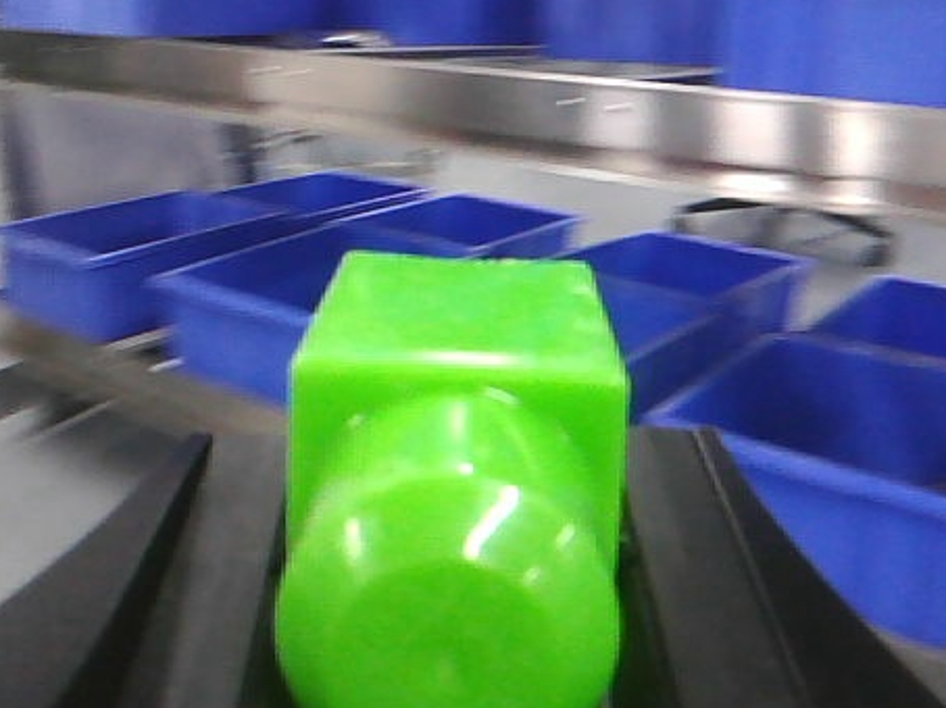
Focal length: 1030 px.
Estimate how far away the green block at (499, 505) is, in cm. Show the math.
Real span ≈ 3.1 cm
Edges: (289, 499), (624, 509)
Span in the image = sqrt((624 - 289)^2 + (509 - 499)^2) = 335 px
Depth = focal length * real span / span in the image = 1030 * 3.1 / 335 = 9.5 cm
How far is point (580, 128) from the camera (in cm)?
113.4
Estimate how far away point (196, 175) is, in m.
2.525
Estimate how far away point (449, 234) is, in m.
2.363
